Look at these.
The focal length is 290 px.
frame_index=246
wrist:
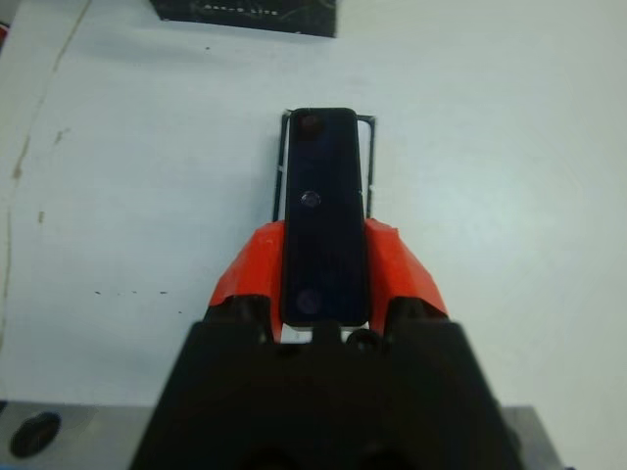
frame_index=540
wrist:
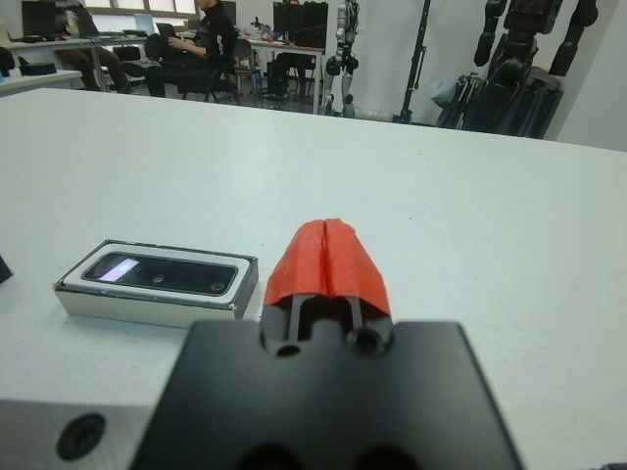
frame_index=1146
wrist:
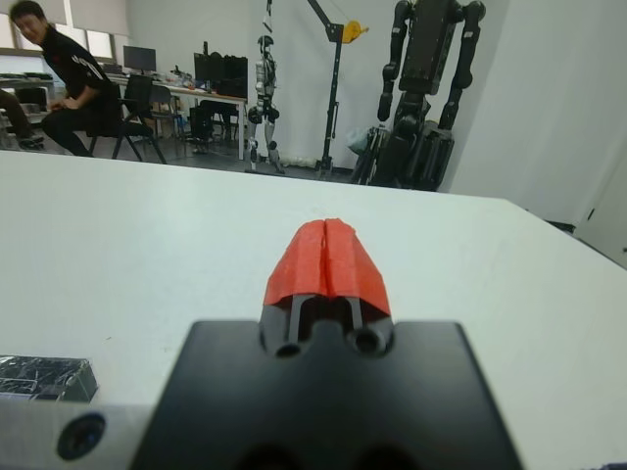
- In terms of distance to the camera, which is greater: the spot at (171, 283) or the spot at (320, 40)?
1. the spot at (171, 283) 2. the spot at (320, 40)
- 2
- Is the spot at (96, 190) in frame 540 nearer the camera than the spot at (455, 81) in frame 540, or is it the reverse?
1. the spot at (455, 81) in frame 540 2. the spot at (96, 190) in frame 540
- 2
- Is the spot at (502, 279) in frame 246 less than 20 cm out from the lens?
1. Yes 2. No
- 1
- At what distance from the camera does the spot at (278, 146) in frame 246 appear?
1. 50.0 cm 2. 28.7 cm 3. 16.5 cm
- 3
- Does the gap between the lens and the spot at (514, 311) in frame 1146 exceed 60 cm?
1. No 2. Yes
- 1
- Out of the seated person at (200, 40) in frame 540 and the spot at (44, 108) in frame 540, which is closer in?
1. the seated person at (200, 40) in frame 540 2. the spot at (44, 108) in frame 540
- 2
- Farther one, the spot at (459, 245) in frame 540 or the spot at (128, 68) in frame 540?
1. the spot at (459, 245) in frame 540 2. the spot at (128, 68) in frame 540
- 2
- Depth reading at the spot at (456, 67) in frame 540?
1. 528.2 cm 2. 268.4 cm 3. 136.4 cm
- 2
